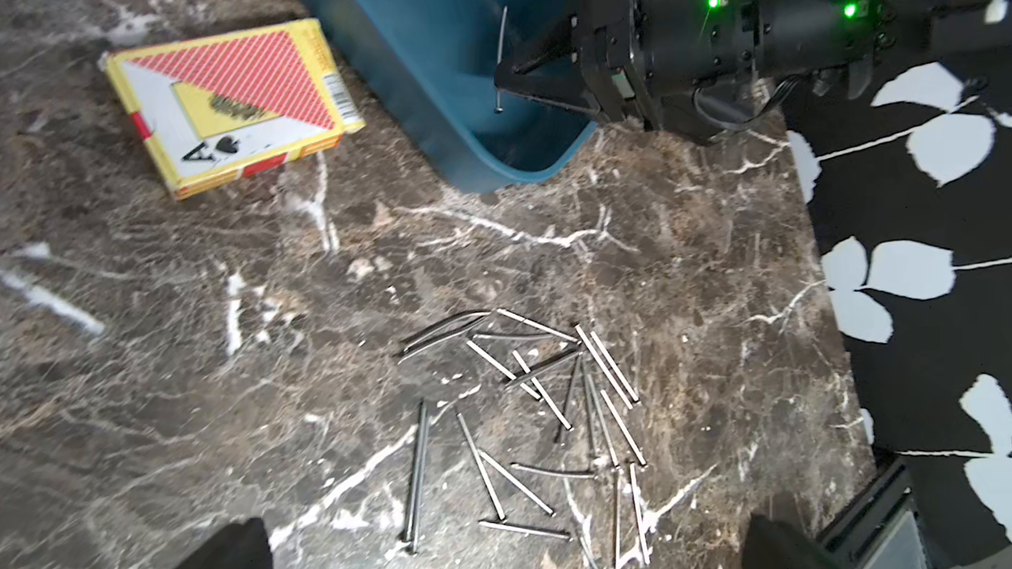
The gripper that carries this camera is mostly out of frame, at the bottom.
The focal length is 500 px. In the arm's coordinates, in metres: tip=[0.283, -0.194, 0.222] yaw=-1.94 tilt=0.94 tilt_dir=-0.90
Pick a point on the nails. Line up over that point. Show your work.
Nails: at (554, 408)
Spot straight below the gripper: (281, 472)
Gap right in the picture: about 0.177 m
Gap up in the picture: about 0.033 m
Picture right, in the arm's axes = (cos(yaw), sin(yaw)) = (cos(-1.94), sin(-1.94)) = (-0.361, -0.933)
Picture up, in the arm's axes = (-sin(yaw), cos(yaw)) = (0.933, -0.361)
Move = gap right * picture right + gap up * picture up = 0.177 * (-0.361, -0.933) + 0.033 * (0.933, -0.361) = (-0.033, -0.177) m
New position = tip + move = (0.283, -0.194) + (-0.033, -0.177) = (0.250, -0.371) m
Distance to move = sqrt((-0.033)^2 + (-0.177)^2) = 0.180 m
Lined up before the move (within 0.02 m)? 0.180 >= 0.02, so no
